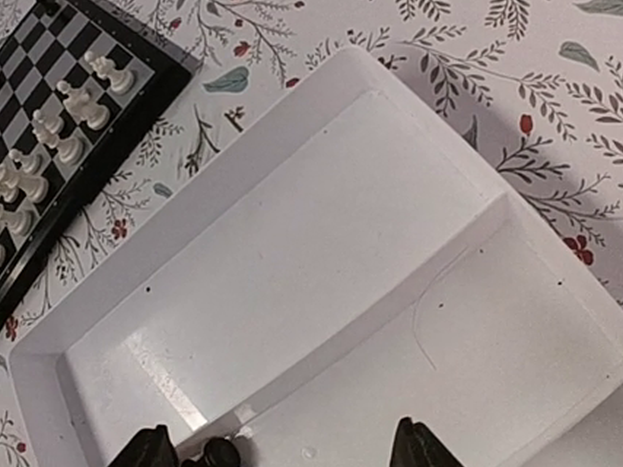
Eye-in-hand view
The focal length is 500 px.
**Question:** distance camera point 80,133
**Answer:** about 31.4 cm

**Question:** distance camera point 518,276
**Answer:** about 19.3 cm

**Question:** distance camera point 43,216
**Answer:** about 30.4 cm

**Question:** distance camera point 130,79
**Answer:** about 30.4 cm

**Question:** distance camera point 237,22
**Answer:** about 30.8 cm

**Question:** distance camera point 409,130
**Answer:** about 23.3 cm

